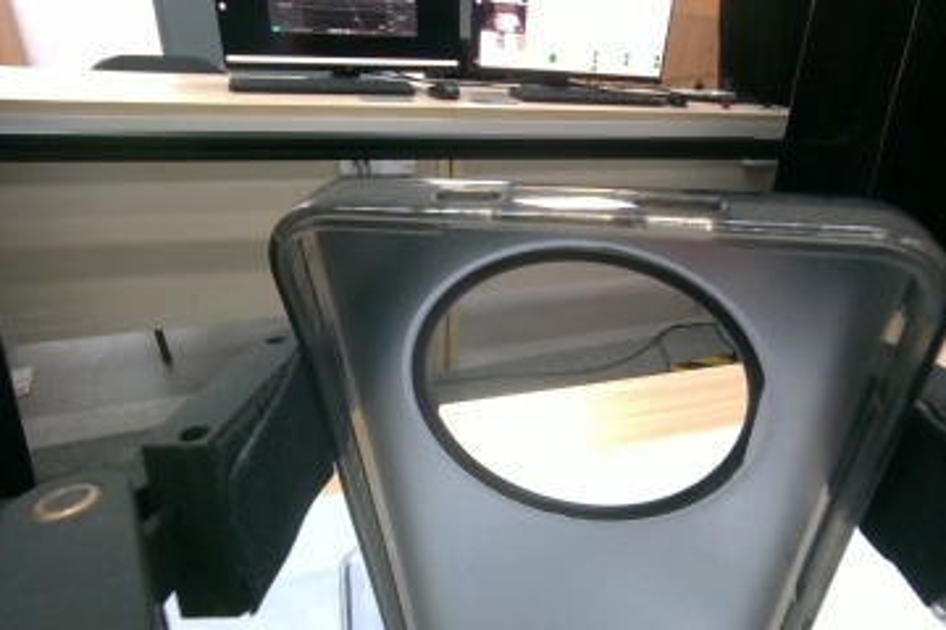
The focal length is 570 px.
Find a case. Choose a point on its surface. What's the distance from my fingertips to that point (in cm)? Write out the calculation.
Where the fingertips would meet: pixel (565, 347), depth ~ 11.2 cm
Case: pixel (821, 276), depth ~ 6.5 cm
Ahead = object depth - fingertip depth = 6.5 - 11.2 = -4.7 cm
Right of the fingertips ~ 2.5 cm
Down from the fingertips ~ -1.1 cm
Straight-line distance = sqrt(ahead**2 + right**2 + down**2) = sqrt((-4.7)**2 + 2.5**2 + (-1.1)**2) = 5.4 cm
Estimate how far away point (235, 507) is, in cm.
6.5
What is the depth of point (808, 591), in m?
0.086
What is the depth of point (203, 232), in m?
1.235
